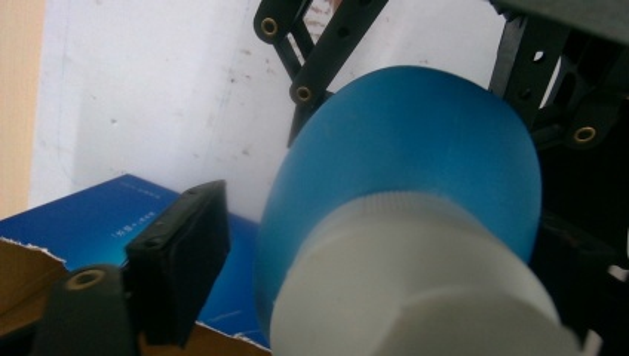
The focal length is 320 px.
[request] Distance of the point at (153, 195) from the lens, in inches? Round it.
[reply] about 14 inches
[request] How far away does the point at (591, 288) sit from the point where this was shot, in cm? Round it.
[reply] about 8 centimetres
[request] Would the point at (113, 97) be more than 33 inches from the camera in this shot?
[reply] no
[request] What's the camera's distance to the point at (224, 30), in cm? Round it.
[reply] about 32 centimetres
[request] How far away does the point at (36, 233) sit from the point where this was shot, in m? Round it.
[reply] about 0.24 metres
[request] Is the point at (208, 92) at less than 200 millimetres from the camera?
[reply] no
